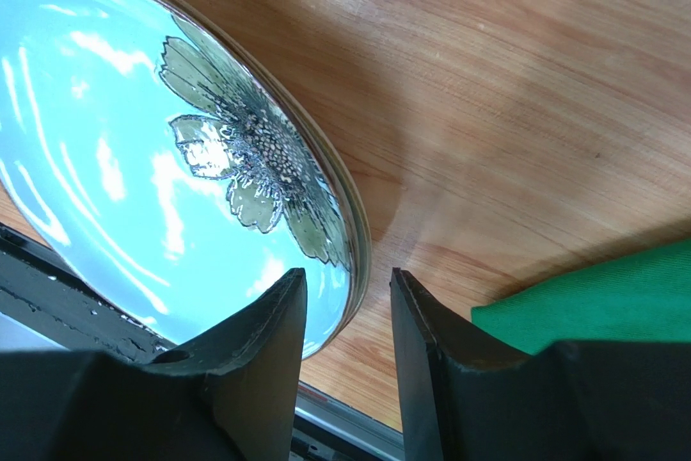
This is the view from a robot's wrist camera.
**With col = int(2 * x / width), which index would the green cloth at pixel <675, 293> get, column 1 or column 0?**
Column 1.

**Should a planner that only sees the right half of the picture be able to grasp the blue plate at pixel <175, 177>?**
No.

